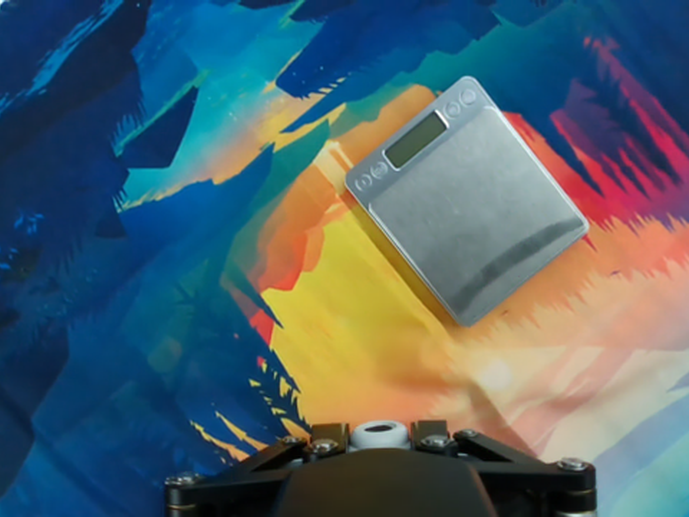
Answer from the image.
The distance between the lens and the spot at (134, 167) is 43.5 centimeters.
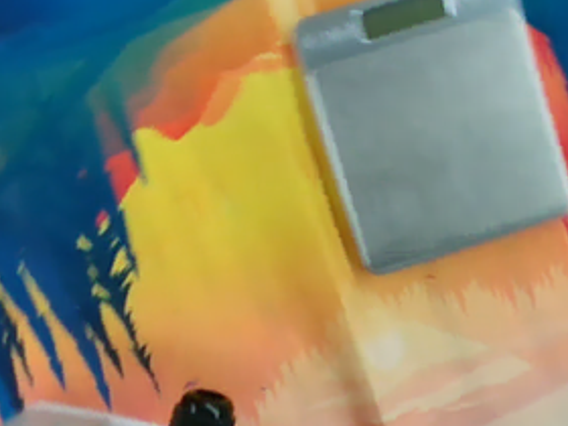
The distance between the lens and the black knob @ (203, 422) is 37.7 centimeters.
